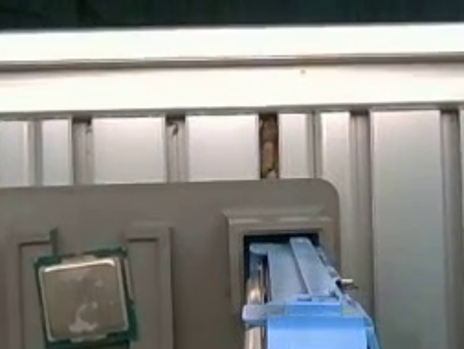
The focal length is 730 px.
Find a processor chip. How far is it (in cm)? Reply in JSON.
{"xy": [85, 291], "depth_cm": 28.9}
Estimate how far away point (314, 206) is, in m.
0.30
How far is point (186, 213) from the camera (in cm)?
30.2
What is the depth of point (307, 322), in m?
0.13
